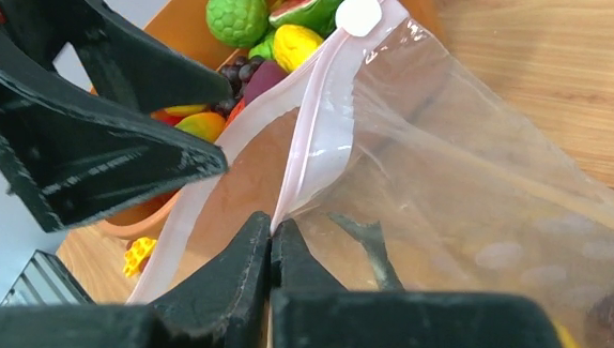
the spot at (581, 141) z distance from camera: 15.4in
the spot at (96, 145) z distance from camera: 7.5in
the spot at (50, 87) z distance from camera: 6.7in
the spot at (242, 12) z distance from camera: 19.9in
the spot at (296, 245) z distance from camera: 4.4in
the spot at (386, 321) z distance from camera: 1.3in
